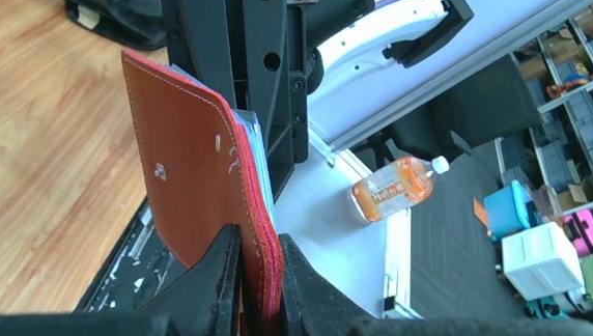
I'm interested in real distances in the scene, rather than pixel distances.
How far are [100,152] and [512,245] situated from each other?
3957 mm

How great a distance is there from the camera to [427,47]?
0.508 meters

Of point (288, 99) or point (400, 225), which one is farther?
point (400, 225)

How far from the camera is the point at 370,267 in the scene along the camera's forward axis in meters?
0.926

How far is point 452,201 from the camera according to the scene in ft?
12.506

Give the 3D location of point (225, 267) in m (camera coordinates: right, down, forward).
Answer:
(-0.016, 0.023, 0.102)

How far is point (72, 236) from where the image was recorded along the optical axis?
0.505 meters

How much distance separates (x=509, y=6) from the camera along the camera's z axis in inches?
29.90

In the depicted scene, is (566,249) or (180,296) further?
(566,249)

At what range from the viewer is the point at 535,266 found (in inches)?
141.31

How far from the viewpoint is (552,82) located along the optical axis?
5.615m

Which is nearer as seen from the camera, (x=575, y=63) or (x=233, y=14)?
(x=233, y=14)

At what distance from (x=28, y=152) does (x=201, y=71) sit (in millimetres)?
415

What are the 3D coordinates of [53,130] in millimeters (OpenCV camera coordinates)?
(-309, -48, 546)

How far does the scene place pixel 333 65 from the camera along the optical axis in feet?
1.328

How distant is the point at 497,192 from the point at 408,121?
227.5 centimetres

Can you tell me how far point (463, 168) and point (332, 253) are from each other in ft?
12.683

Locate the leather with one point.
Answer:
(190, 172)
